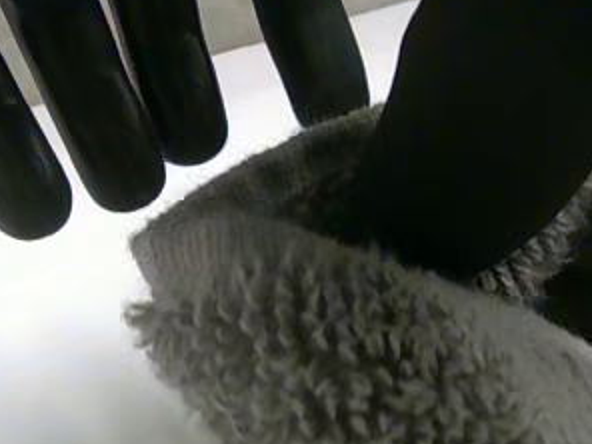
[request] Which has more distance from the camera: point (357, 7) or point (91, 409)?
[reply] point (357, 7)
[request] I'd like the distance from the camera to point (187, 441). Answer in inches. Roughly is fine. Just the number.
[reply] 12
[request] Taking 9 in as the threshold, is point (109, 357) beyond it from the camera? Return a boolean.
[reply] True
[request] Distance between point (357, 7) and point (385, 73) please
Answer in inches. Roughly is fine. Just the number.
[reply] 6
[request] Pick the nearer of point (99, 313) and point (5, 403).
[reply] point (5, 403)
